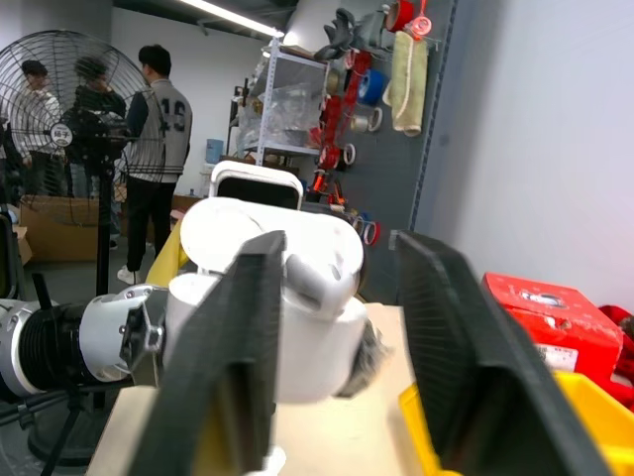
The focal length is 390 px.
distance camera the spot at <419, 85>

around 107.8 centimetres

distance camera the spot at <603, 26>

around 82.0 centimetres

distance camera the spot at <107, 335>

around 27.2 centimetres

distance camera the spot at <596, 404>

around 40.5 centimetres

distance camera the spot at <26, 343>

around 27.7 centimetres

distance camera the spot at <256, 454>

around 6.7 centimetres

